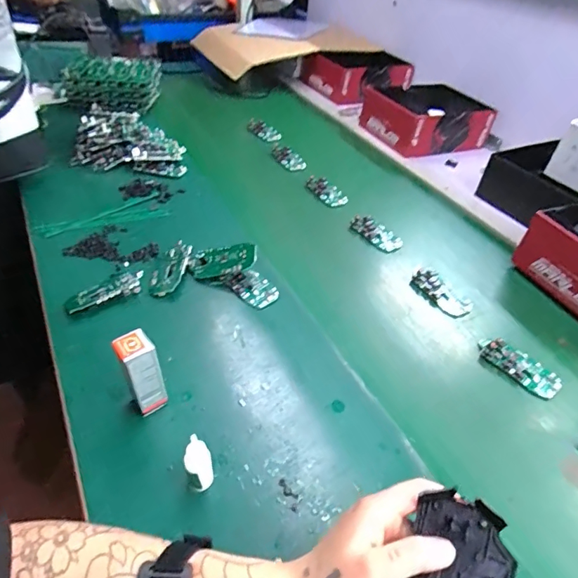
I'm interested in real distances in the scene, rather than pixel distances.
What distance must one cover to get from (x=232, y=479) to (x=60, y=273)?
38.2 cm

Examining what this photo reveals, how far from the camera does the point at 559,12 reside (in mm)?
1155

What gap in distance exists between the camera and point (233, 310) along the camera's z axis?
1.861 feet

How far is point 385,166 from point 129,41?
35.94 inches

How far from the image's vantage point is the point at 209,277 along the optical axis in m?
0.60

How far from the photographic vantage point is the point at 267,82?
3.964 feet

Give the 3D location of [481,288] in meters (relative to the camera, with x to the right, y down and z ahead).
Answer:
(0.282, -0.001, 0.656)

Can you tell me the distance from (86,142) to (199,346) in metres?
0.53

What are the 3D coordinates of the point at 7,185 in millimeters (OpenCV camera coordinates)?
(-473, -173, 754)

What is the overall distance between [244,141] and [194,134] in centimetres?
11.0

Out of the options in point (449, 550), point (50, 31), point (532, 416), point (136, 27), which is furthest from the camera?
point (136, 27)

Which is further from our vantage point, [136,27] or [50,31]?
[136,27]

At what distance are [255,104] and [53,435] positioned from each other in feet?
3.78

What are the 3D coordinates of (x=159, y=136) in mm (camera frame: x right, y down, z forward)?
(-255, -300, 886)

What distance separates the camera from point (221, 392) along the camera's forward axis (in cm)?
48.0

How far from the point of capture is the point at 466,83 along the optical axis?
137.9 centimetres

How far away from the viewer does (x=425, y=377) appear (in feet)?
1.73

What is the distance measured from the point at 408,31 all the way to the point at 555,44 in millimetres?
397

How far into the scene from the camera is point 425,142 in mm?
947

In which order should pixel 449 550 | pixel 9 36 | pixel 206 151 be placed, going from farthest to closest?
pixel 206 151 → pixel 9 36 → pixel 449 550

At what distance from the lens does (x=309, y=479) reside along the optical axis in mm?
416

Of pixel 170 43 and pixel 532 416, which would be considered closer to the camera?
pixel 532 416

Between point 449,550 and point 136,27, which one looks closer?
point 449,550
